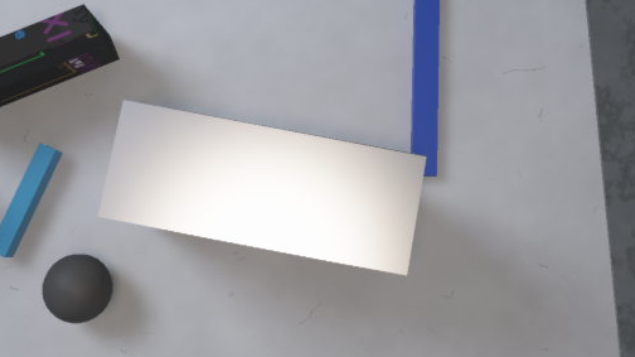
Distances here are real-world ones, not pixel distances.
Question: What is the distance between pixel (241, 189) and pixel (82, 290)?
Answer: 14 cm

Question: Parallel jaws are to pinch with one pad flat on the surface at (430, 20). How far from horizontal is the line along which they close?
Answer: 90 degrees

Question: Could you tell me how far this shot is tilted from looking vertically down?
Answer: 5 degrees

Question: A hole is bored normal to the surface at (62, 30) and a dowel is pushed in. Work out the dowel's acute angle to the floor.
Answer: 90 degrees

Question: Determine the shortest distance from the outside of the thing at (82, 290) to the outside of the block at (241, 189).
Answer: 3 cm

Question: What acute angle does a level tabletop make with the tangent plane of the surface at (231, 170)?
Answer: 0 degrees

